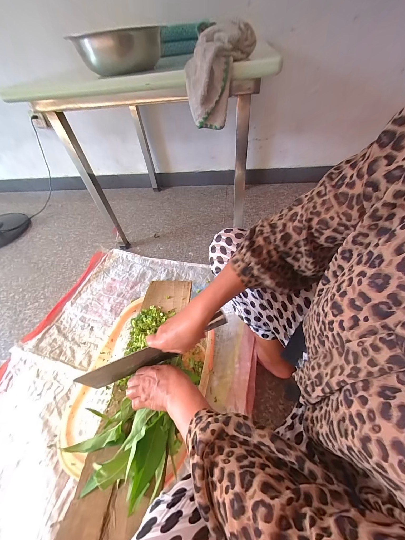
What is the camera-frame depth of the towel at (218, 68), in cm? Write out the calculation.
Edges: (239, 19), (197, 127)
True size parallel to the image plane ≈ 30.1 cm
Size in the image = √((239 − 197)² + (127 − 19)²) = 116 px
Focal length ≈ 200 px
Distance from the camera = focal length × true size ÷ size in the image = 200 × 30.1 ÷ 116 = 51.9 cm
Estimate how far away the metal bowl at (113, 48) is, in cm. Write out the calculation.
Edges: (66, 39), (159, 26)
True size parallel to the image plane ≈ 26.5 cm
Size in the image = √((159 − 66)² + (39 − 26)²) = 94 px
Distance from the camera = focal length × true size ÷ size in the image = 200 × 26.5 ÷ 94 = 56.4 cm
